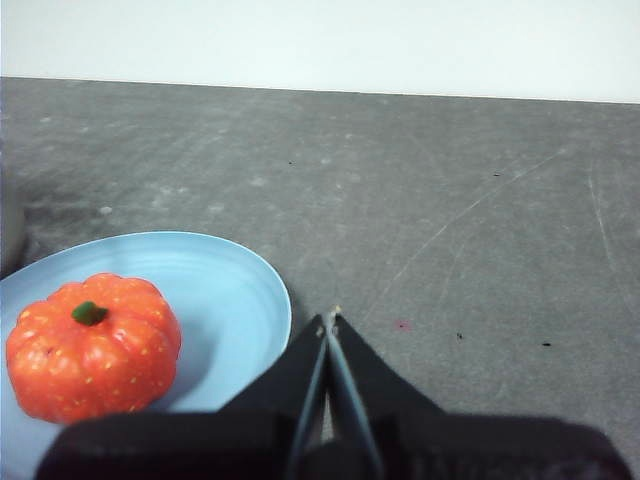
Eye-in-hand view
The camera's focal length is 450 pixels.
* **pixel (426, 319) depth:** 0.301 m
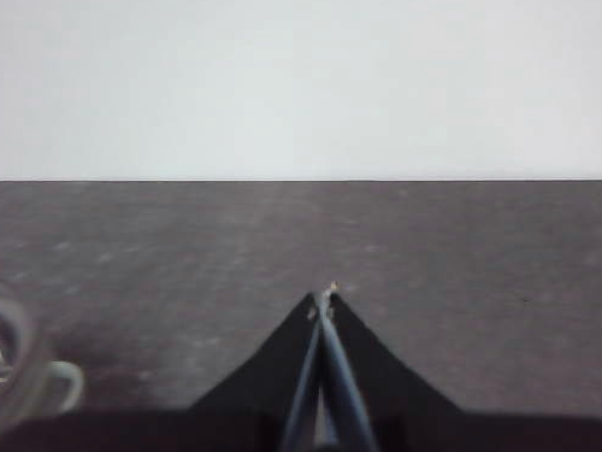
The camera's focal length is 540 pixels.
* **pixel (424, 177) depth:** 0.828 m
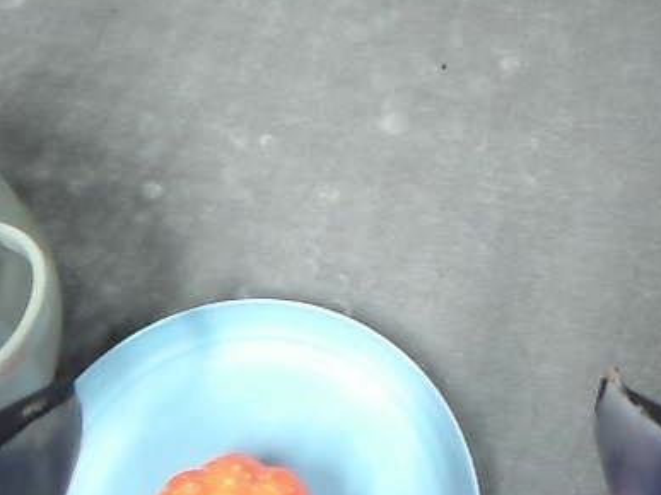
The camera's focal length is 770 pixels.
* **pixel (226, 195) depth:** 0.433 m
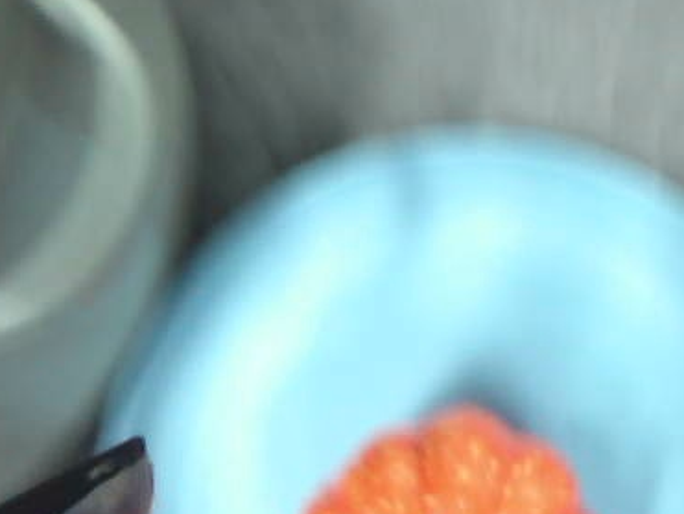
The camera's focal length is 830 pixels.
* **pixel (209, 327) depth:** 0.247 m
